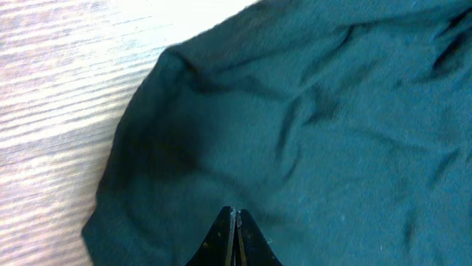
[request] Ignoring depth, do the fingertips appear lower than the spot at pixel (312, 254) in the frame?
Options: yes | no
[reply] no
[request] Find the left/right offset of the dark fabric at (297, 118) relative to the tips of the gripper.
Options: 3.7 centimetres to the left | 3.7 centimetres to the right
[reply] 3.7 centimetres to the right
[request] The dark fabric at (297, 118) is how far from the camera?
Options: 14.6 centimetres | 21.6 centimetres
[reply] 14.6 centimetres
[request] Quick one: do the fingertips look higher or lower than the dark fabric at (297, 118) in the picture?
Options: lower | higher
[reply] lower
